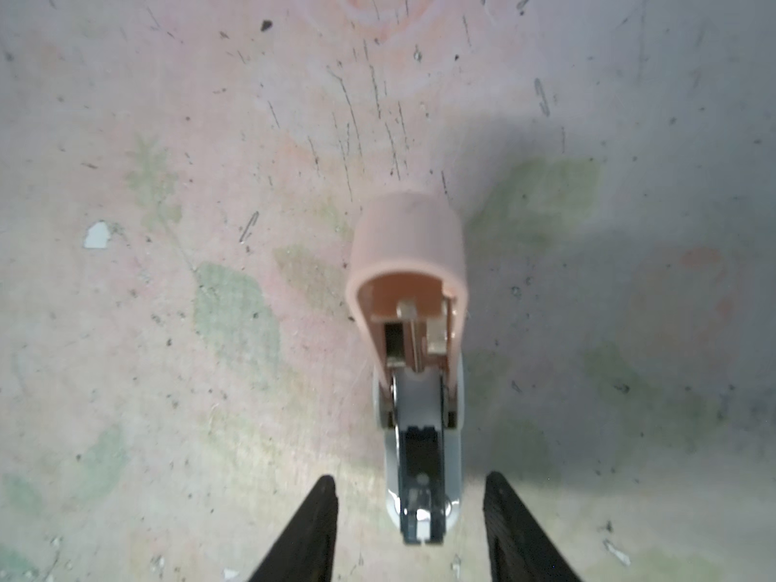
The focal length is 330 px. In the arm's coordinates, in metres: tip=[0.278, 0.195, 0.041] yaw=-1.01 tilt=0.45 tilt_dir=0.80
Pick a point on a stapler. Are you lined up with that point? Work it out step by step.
Stapler: at (425, 449)
Spot straight below the gripper: (406, 472)
Gap right in the image: about 0.006 m
Gap up in the image: about 0.008 m
Image right, in the arm's axes = (cos(yaw), sin(yaw)) = (cos(-1.01), sin(-1.01)) = (0.532, -0.847)
Image up, in the arm's axes = (-sin(yaw), cos(yaw)) = (0.847, 0.532)
Move = gap right * image right + gap up * image up = 0.006 * (0.532, -0.847) + 0.008 * (0.847, 0.532) = (0.010, -0.001) m
Target = tip + move = (0.278, 0.195) + (0.010, -0.001) = (0.288, 0.194) m
Distance to move = sqrt(0.010^2 + (-0.001)^2) = 0.010 m
Lined up (within 0.02 m)? 0.010 < 0.02, so yes
